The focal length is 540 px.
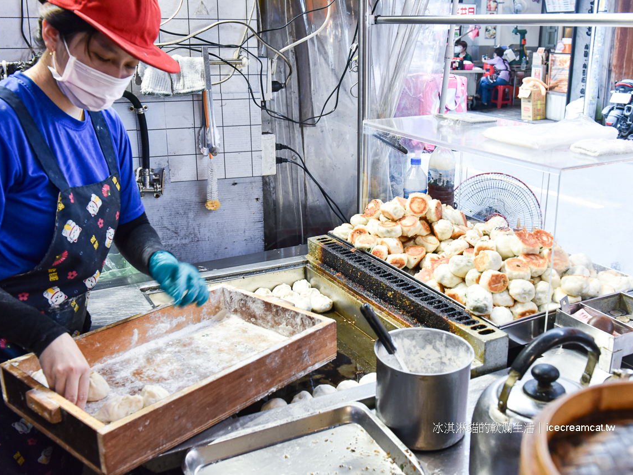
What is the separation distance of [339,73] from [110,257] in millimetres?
1918

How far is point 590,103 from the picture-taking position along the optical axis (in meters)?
10.1

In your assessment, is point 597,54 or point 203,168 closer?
point 203,168

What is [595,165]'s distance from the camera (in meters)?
1.57

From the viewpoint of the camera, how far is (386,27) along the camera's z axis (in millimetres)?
2915

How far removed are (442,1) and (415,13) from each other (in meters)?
0.76

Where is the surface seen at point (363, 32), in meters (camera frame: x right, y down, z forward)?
(0.22, -0.97, 2.56)

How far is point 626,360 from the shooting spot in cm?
159

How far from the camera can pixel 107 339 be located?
1500mm

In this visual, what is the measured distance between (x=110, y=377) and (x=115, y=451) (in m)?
0.43

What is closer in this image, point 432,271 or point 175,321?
point 175,321

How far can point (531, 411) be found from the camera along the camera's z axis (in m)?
0.96

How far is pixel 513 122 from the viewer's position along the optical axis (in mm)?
2156

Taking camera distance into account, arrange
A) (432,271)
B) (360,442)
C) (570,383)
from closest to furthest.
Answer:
1. (570,383)
2. (360,442)
3. (432,271)

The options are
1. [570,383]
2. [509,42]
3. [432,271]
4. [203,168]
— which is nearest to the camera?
[570,383]

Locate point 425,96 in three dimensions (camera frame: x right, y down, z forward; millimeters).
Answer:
(705, -918, 3497)

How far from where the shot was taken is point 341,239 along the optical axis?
2421mm

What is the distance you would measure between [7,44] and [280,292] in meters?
1.79

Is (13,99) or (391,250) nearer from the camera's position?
(13,99)

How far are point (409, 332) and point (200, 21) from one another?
221 cm

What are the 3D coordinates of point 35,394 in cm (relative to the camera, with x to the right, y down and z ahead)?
(-59, 33, 114)

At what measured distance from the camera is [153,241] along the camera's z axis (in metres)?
1.63

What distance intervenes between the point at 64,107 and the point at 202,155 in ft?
5.47
